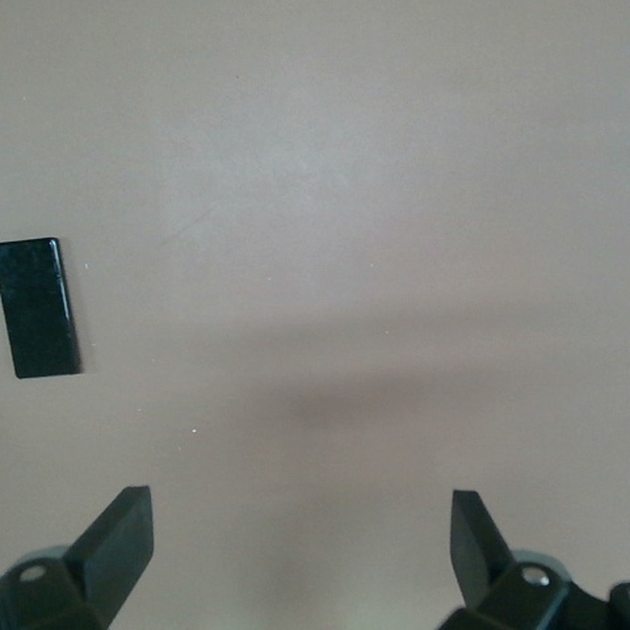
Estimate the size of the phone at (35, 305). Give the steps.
True size ≈ 15.7 cm
Opposite edges: (24, 241), (49, 376)
Size in pixels = √((49 − 24)² + (376 − 241)²) = 137 px
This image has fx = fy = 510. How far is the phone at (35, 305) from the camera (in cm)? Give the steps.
Distance from the camera = focal length × true size ÷ size in pixels = 510 × 15.7 ÷ 137 = 58.4 cm
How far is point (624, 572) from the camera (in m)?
0.658
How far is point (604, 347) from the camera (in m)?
0.608
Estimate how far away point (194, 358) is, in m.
0.593
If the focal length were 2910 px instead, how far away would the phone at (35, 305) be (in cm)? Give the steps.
Distance from the camera = focal length × true size ÷ size in pixels = 2910 × 15.7 ÷ 137 = 333.5 cm
